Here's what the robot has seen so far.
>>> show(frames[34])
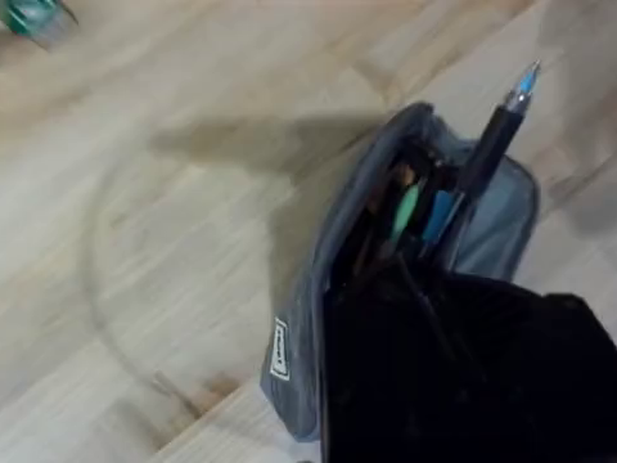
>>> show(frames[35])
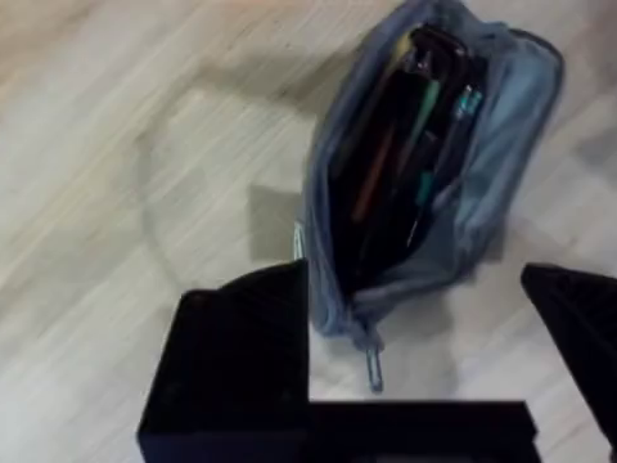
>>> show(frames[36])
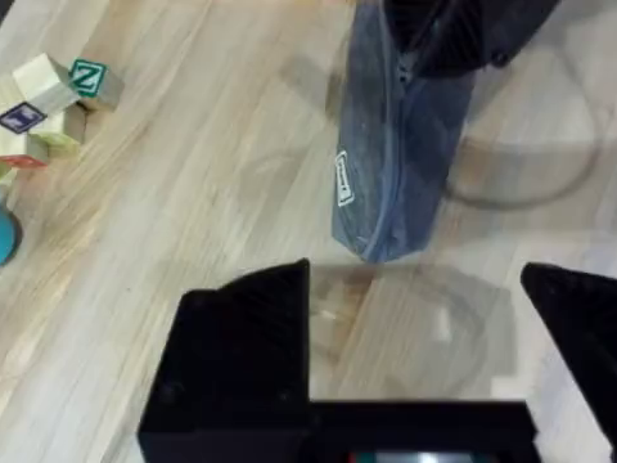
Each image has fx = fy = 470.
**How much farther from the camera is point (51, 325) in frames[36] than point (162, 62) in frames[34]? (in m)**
0.057 m

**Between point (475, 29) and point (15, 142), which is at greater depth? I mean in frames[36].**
Point (15, 142)

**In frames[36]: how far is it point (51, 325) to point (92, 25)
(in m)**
0.269 m

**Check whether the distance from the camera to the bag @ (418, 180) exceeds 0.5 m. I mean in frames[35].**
Nope

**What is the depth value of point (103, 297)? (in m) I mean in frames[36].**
0.383 m

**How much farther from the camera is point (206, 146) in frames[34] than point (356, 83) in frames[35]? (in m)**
0.069 m

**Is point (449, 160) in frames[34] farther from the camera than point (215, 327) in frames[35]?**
Yep

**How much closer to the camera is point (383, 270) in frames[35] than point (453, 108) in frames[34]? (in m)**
0.049 m

